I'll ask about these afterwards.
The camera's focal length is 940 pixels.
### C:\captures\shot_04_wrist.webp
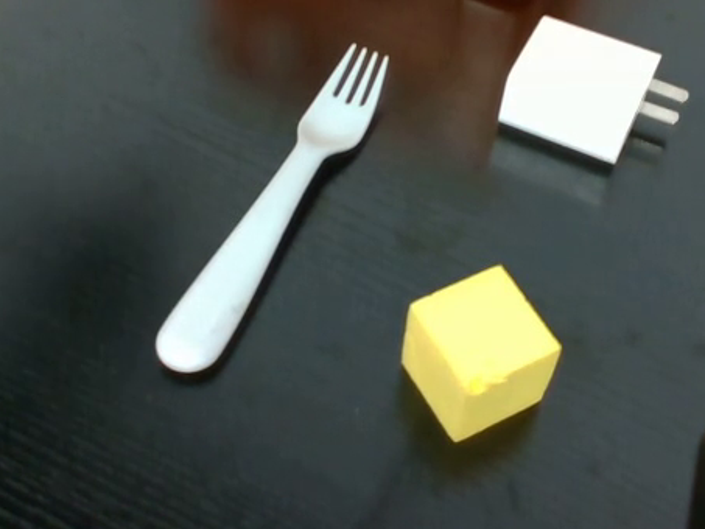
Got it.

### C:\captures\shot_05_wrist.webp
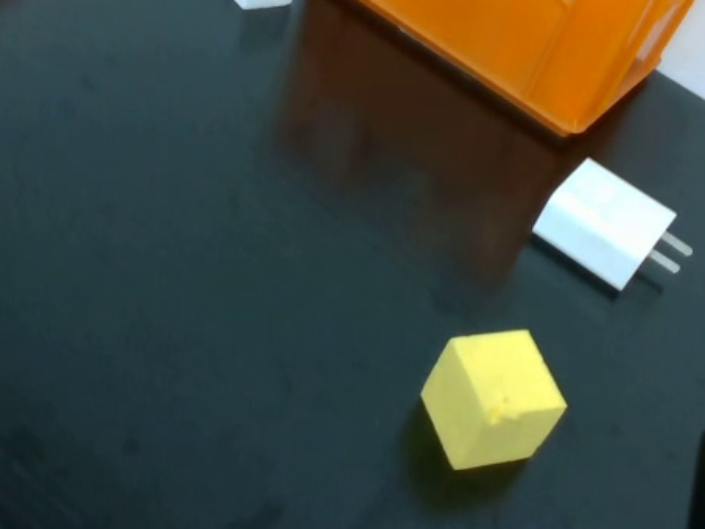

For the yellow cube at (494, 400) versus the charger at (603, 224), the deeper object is the charger.
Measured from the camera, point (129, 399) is 13.2 inches away.
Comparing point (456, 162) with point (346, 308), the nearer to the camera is point (346, 308).
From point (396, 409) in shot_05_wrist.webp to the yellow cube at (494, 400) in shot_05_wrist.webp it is 1.8 inches.
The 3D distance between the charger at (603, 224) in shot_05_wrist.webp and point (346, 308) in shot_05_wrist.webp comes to 5.1 inches.
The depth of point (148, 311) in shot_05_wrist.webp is 14.3 inches.
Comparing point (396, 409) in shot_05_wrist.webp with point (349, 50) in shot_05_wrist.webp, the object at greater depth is point (349, 50) in shot_05_wrist.webp.
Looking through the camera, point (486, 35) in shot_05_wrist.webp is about 20.3 inches away.
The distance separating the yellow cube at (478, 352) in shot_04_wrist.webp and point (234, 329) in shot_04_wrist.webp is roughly 3.5 inches.
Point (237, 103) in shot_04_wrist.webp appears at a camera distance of 15.5 inches.
